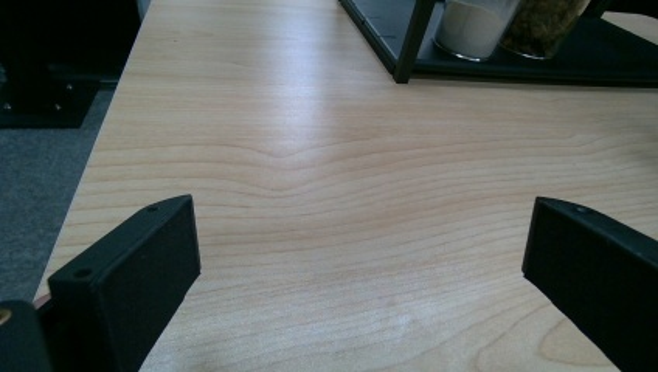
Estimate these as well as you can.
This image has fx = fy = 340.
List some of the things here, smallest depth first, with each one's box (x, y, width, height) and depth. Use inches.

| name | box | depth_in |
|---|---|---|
| glass jar | [435, 0, 85, 62] | 11.1 |
| glass jar | [501, 0, 89, 59] | 12.2 |
| black metal rack | [340, 0, 318, 87] | 14.2 |

